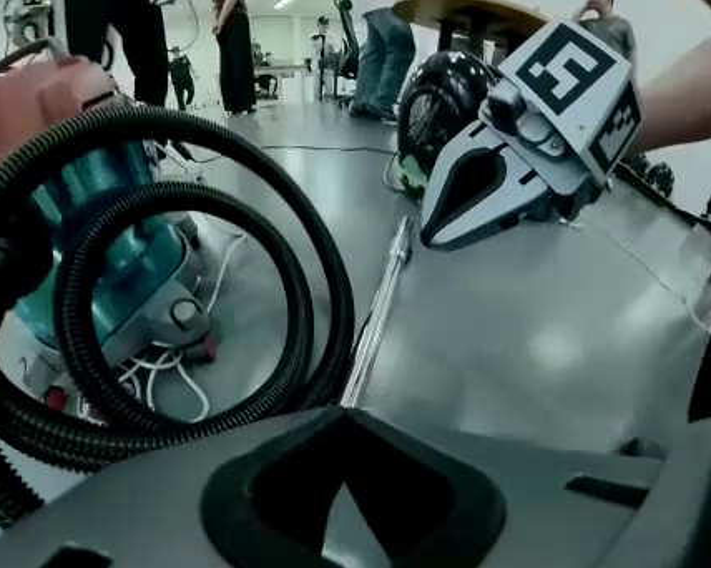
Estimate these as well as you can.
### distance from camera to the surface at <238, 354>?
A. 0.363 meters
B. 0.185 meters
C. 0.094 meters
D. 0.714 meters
A

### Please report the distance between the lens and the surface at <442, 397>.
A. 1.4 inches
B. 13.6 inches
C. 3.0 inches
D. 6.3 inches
B

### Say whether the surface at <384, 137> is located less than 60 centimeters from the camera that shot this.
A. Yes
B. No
B

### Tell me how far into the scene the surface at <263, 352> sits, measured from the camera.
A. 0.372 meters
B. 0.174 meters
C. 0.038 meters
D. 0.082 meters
A

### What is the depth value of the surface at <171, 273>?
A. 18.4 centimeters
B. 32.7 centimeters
B

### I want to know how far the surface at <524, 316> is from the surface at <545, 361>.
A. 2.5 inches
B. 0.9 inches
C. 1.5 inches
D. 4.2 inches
D

